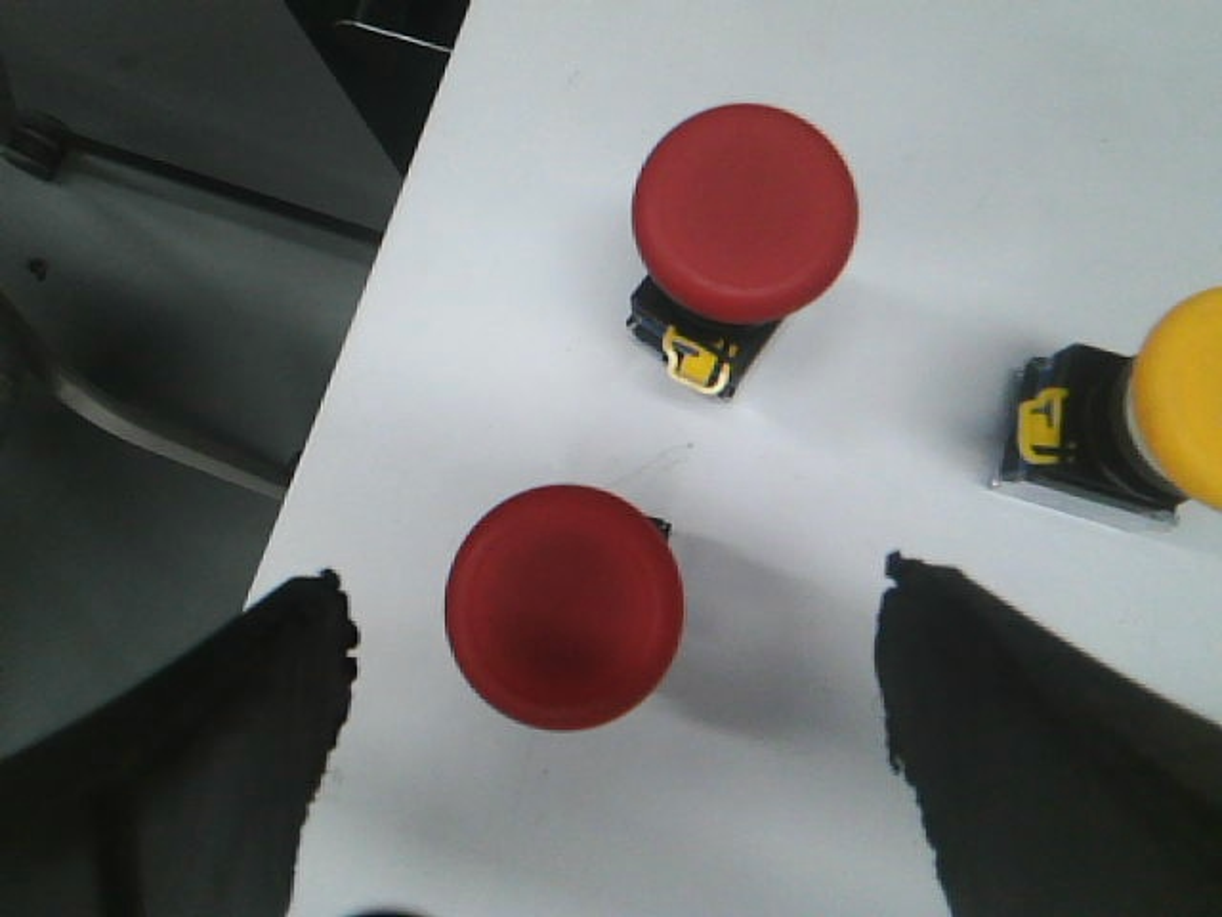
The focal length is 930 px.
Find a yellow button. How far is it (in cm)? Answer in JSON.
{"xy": [1146, 421], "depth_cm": 15.3}
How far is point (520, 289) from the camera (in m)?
0.236
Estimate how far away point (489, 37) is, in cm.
24.7
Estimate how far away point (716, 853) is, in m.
0.213
